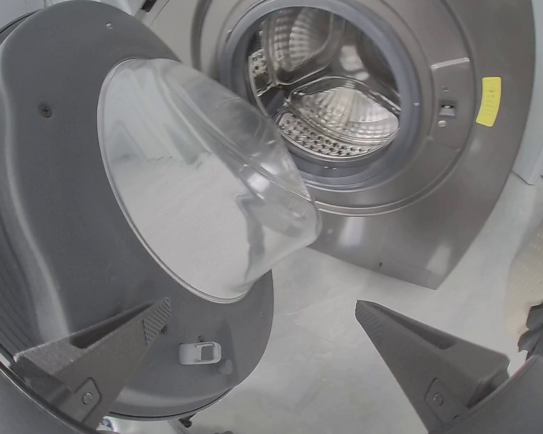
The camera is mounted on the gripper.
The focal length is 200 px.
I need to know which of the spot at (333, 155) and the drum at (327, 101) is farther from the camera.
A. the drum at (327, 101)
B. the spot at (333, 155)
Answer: A
